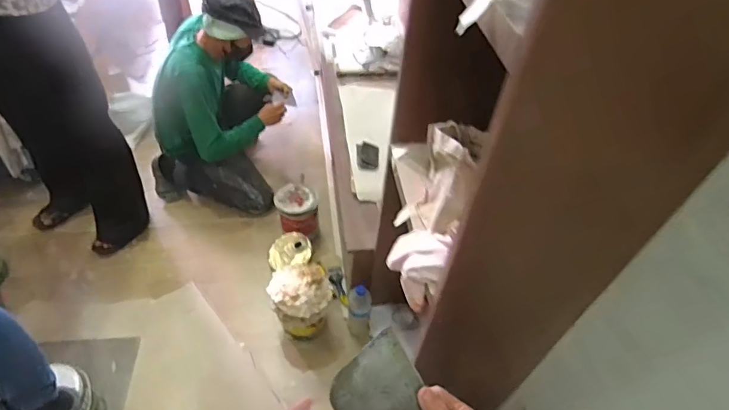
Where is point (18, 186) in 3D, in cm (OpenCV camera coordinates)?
(-142.2, -7.8, 181.9)

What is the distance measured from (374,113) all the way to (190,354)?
1.24m

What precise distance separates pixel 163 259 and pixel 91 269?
26.1 centimetres

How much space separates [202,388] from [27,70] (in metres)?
1.21

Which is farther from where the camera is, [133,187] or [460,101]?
[133,187]

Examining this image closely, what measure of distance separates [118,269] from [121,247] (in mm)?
100

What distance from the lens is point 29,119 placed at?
1557mm

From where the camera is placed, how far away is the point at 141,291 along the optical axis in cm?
160.3

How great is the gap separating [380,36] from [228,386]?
149.5 cm

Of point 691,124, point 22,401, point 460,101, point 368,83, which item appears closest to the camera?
point 691,124

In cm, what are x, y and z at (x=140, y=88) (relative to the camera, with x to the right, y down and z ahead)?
(-107.2, -56.0, 212.0)

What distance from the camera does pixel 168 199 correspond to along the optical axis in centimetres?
180.9

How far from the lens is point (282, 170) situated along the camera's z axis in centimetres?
210.1

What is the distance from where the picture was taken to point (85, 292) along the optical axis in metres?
1.59

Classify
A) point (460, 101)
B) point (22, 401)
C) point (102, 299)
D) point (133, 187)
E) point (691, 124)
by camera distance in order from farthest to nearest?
point (133, 187) > point (102, 299) > point (22, 401) > point (460, 101) > point (691, 124)

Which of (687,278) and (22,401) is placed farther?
(22,401)

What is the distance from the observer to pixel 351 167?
5.109 ft

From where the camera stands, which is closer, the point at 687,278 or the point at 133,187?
the point at 687,278

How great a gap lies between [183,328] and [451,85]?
1.23 m

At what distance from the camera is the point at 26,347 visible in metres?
0.99

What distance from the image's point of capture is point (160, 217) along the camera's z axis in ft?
5.86

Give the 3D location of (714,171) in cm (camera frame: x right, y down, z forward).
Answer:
(49.4, -4.8, 62.9)

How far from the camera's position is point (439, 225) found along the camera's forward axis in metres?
0.79
